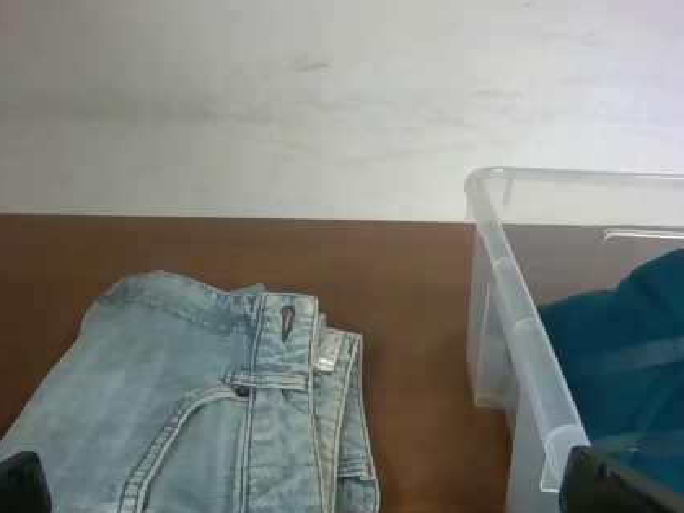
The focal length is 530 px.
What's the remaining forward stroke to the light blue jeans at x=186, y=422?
approximately 16.4 cm
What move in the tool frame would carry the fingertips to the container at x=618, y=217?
20.8 cm right, then 3.8 cm down, then 26.9 cm forward
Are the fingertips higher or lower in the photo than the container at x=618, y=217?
lower
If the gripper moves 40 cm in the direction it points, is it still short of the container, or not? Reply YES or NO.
NO
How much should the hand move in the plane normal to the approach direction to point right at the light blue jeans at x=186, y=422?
6.9 cm left, then 12.5 cm down
